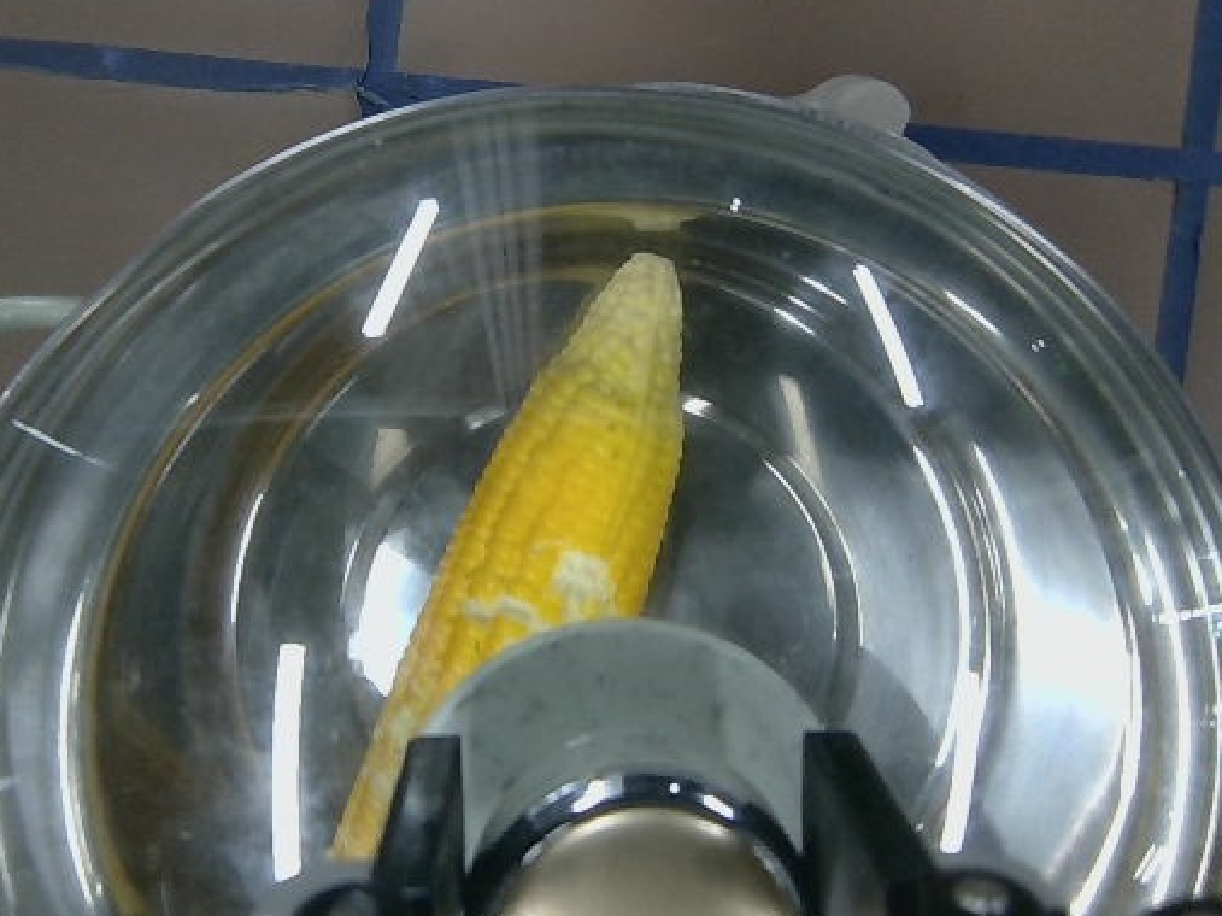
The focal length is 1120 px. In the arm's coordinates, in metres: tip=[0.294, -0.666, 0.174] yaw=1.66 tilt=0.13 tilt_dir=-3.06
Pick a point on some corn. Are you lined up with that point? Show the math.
Corn: at (555, 545)
Spot straight below the gripper: (629, 794)
Error right in the image ≈ -0.010 m
Error up in the image ≈ 0.026 m
Image right, in the arm's axes = (cos(yaw), sin(yaw)) = (cos(1.66), sin(1.66)) = (-0.089, 0.996)
Image up, in the arm's axes = (-sin(yaw), cos(yaw)) = (-0.996, -0.089)
Move = error right × image right + error up × image up = -0.010 × (-0.089, 0.996) + 0.026 × (-0.996, -0.089) = (-0.025, -0.012) m
New position = tip + move = (0.294, -0.666) + (-0.025, -0.012) = (0.269, -0.678) m
Length of the move = √((-0.025)² + (-0.012)²) = 0.028 m
Lined up (within 0.02 m)? 0.028 ≥ 0.02, so no
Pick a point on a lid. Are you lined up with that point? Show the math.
Lid: at (953, 509)
Spot straight below the gripper: (629, 794)
Error right in the image ≈ 0.087 m
Error up in the image ≈ 0.029 m
Image right, in the arm's axes = (cos(yaw), sin(yaw)) = (cos(1.66), sin(1.66)) = (-0.089, 0.996)
Image up, in the arm's axes = (-sin(yaw), cos(yaw)) = (-0.996, -0.089)
Move = error right × image right + error up × image up = 0.087 × (-0.089, 0.996) + 0.029 × (-0.996, -0.089) = (-0.037, 0.084) m
New position = tip + move = (0.294, -0.666) + (-0.037, 0.084) = (0.257, -0.582) m
Length of the move = √((-0.037)² + 0.084²) = 0.092 m
Lined up (within 0.02 m)? 0.092 ≥ 0.02, so no
